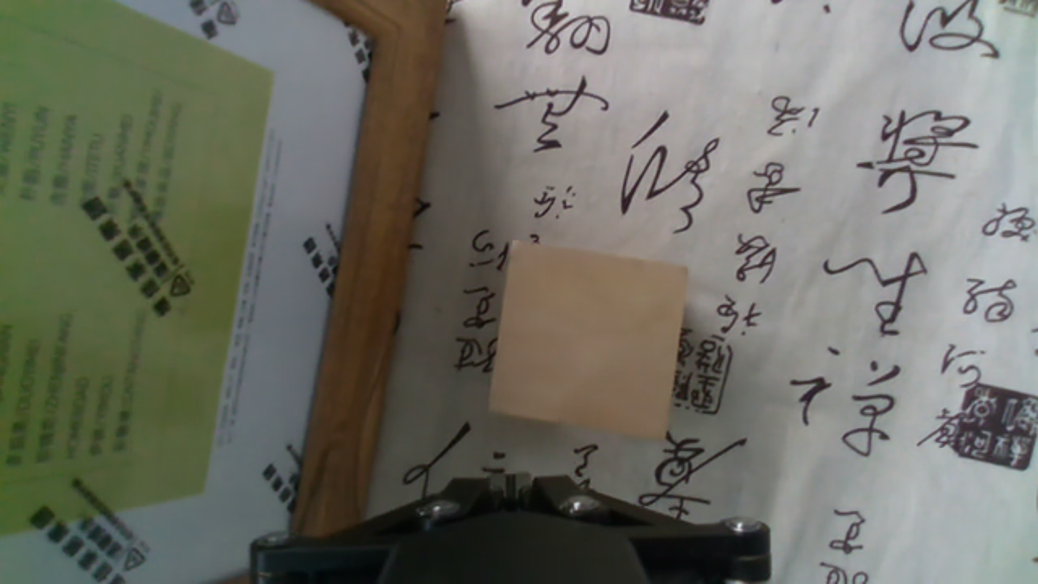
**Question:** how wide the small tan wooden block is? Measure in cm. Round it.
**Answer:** The estimated width of the small tan wooden block is 6 centimetres.

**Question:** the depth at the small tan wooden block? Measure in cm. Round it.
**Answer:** The range from the camera to the small tan wooden block is 26 centimetres.

